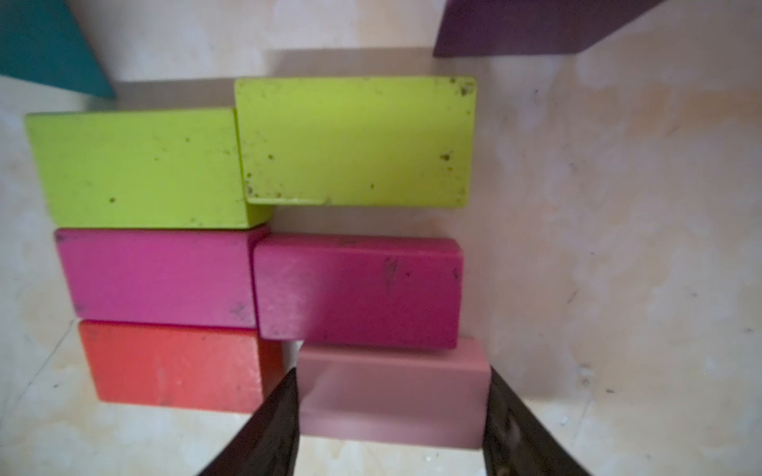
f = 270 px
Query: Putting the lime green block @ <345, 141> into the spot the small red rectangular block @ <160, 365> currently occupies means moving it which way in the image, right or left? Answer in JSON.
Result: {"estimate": "left"}
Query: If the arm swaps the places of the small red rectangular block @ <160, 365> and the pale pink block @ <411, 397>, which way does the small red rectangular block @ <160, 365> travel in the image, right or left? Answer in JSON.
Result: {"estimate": "right"}
